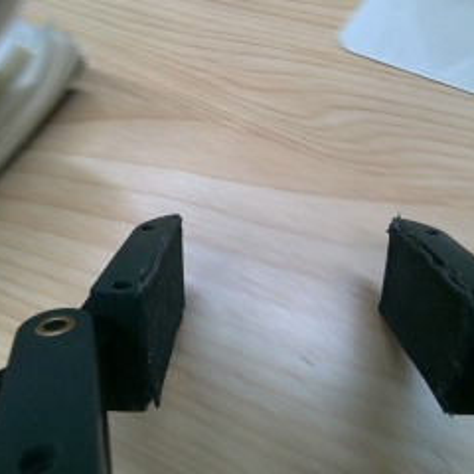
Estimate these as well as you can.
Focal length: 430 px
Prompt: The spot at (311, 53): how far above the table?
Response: About 0.0 inches

